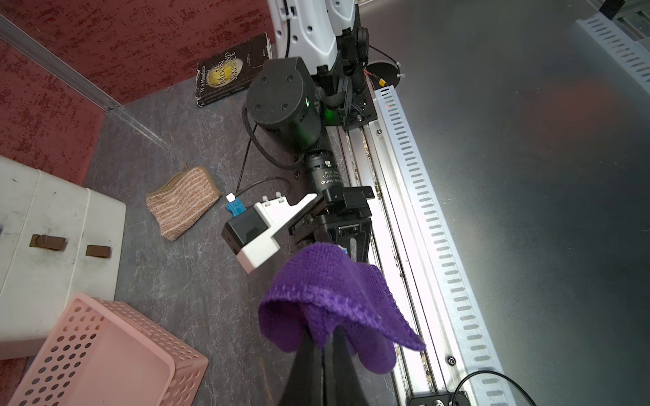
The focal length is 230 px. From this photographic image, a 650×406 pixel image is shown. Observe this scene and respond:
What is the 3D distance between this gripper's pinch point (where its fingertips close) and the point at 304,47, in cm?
25.6

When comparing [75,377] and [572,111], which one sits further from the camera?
[75,377]

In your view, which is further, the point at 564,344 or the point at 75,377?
the point at 75,377

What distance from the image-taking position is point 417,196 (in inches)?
14.78

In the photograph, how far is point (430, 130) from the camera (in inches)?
16.24

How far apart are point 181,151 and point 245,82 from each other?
230mm

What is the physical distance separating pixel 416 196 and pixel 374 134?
14.0cm

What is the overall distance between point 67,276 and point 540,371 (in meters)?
0.723

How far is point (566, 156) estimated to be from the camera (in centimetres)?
33.9

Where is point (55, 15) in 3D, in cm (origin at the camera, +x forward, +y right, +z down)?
(56.1, -66.2, -43.0)

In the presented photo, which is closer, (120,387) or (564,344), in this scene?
(564,344)

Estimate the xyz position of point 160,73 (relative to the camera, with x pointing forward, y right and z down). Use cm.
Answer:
(72.1, -51.8, -37.9)

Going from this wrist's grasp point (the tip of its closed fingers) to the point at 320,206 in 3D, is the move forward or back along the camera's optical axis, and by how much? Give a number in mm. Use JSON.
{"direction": "forward", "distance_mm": 143}

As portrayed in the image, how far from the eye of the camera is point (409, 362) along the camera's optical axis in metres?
0.301

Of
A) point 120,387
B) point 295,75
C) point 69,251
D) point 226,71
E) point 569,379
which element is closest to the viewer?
point 295,75

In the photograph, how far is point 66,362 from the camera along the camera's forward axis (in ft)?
1.258

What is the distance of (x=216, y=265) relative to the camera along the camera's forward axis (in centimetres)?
42.7

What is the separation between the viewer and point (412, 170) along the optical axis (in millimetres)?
395

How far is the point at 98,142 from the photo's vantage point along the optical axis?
0.672m

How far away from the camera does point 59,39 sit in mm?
603

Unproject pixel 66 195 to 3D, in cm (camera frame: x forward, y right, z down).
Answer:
(43.9, -49.7, -1.0)

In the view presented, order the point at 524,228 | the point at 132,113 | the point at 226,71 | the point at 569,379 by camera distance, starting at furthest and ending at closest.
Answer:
the point at 132,113 > the point at 226,71 > the point at 524,228 > the point at 569,379

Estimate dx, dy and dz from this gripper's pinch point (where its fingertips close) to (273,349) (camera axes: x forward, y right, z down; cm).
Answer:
(25.3, -7.6, 16.2)

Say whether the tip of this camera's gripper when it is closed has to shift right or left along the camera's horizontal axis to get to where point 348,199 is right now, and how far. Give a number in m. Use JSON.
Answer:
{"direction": "right", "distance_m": 0.026}

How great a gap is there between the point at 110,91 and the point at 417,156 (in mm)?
965

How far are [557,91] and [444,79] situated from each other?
0.574 ft

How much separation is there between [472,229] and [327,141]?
0.249m
